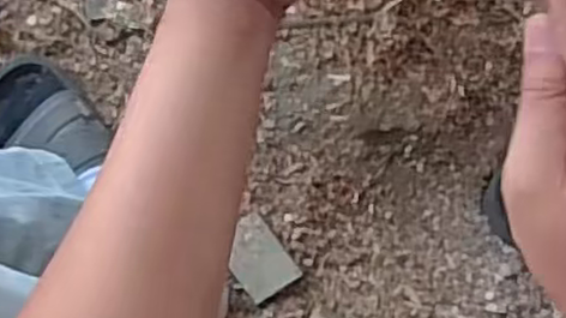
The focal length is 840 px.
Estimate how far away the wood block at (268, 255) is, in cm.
73.8
